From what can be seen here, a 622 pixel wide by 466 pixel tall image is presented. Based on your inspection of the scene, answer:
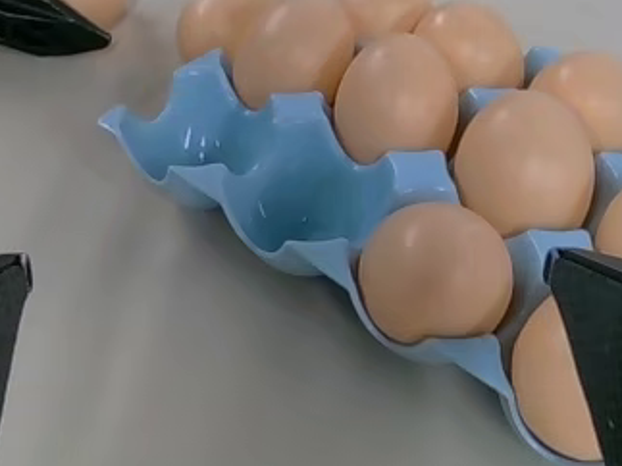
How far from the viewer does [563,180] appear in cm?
21.9

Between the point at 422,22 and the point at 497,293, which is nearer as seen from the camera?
the point at 497,293

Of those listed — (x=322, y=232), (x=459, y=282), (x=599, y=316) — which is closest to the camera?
(x=599, y=316)

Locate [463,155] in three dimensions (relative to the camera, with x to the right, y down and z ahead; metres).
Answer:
(0.045, -0.024, 0.231)

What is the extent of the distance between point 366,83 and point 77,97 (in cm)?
12.2

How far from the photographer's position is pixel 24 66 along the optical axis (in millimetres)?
307

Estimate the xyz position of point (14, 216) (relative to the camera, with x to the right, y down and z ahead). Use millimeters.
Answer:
(-99, -6, 247)

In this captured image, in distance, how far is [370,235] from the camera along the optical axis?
20.7 cm

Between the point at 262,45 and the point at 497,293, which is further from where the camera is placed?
the point at 262,45

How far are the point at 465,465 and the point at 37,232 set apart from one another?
0.149 meters

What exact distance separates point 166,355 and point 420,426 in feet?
0.241

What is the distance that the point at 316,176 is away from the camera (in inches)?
9.58

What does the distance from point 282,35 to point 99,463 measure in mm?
151

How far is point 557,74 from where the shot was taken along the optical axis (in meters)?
0.250

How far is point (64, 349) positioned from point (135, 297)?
27mm

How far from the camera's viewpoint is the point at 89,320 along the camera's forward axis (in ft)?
0.726

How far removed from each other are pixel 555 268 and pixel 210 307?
0.467 ft

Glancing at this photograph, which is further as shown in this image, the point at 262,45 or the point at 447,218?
the point at 262,45

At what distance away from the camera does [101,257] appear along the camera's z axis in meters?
0.239

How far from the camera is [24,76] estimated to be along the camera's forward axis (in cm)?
30.1

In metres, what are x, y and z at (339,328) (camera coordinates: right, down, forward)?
(0.008, 0.028, 0.230)

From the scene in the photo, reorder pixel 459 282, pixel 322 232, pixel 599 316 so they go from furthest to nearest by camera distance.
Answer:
1. pixel 322 232
2. pixel 459 282
3. pixel 599 316

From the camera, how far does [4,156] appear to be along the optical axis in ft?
0.875
